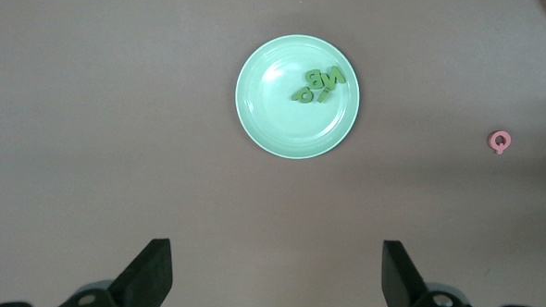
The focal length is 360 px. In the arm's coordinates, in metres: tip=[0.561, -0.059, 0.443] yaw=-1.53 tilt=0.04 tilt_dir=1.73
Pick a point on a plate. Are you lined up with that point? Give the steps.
Plate: pixel (292, 126)
Going straight down, the gripper lands at: (303, 137)
Error right in the image ≈ -0.018 m
Error up in the image ≈ 0.020 m
Image right, in the arm's axes = (cos(yaw), sin(yaw)) = (cos(-1.53), sin(-1.53)) = (0.041, -0.999)
Image up, in the arm's axes = (-sin(yaw), cos(yaw)) = (0.999, 0.041)
Move = error right · image right + error up · image up = -0.018 · (0.041, -0.999) + 0.020 · (0.999, 0.041) = (0.019, 0.019) m
New position = tip + move = (0.561, -0.059) + (0.019, 0.019) = (0.580, -0.040) m
Length of the move = √(0.019² + 0.019²) = 0.027 m
Lined up (within 0.02 m)? 0.027 ≥ 0.02, so no
